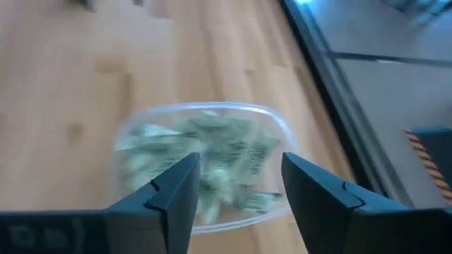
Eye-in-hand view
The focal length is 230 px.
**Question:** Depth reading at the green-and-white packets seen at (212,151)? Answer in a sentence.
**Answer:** The green-and-white packets seen at (212,151) appear at a camera distance of 18.4cm.

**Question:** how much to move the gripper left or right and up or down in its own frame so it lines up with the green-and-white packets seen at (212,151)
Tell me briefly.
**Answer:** Go 2.1cm to the left and 2.8cm down.

